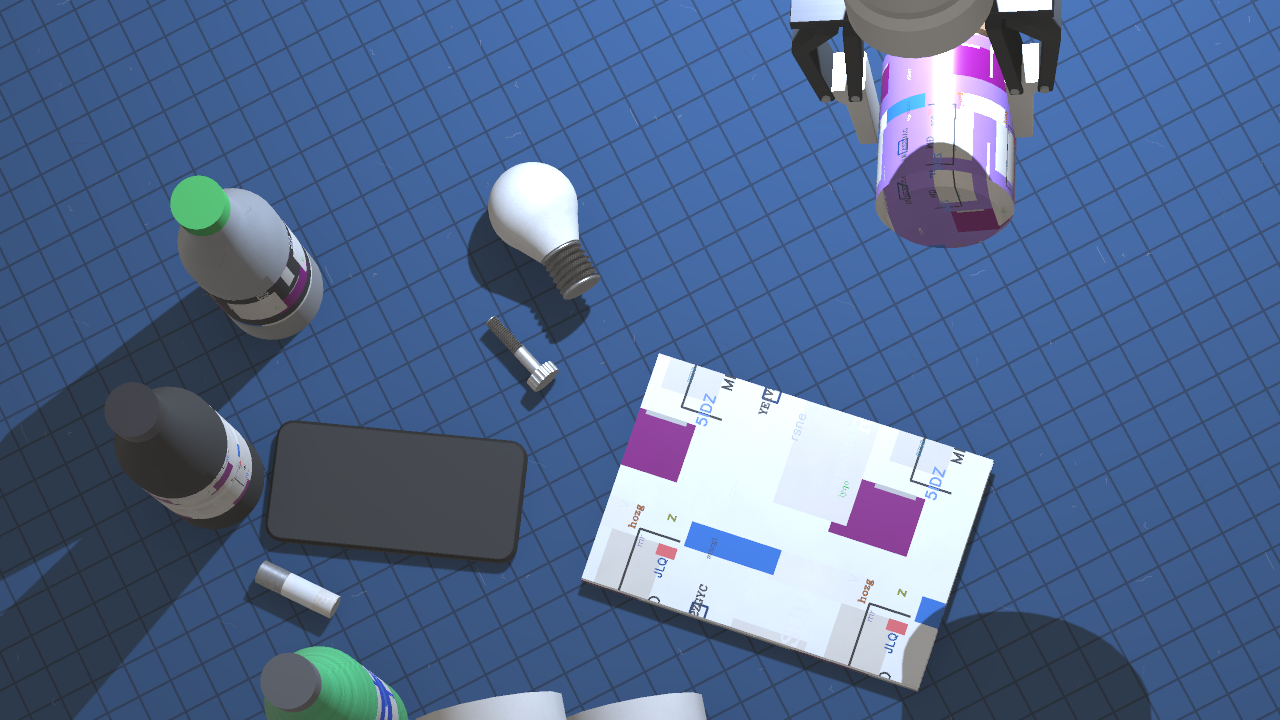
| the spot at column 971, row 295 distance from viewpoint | 8 ft. |
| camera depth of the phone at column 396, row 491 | 8 ft. |
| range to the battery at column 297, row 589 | 8 ft. |
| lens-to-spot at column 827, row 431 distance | 8 ft. |
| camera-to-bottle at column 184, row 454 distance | 8 ft. |
